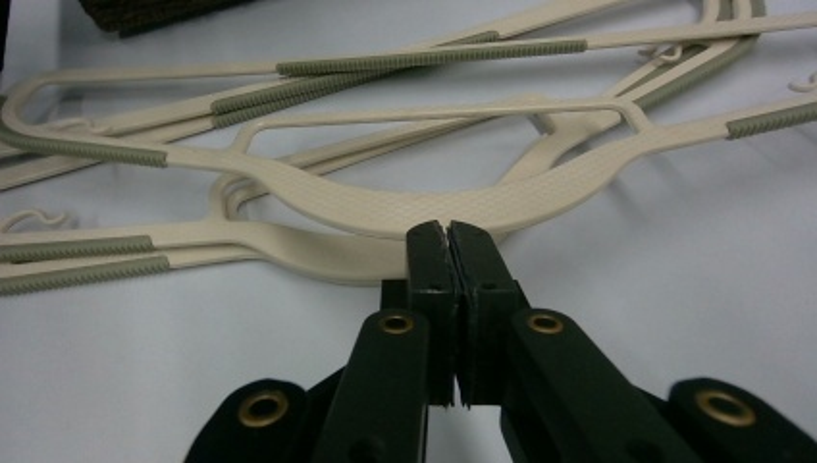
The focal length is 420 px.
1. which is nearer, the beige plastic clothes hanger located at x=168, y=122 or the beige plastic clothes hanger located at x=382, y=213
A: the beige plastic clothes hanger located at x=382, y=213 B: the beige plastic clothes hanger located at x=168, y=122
A
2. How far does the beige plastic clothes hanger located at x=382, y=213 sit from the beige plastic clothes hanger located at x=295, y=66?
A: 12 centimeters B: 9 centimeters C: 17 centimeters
A
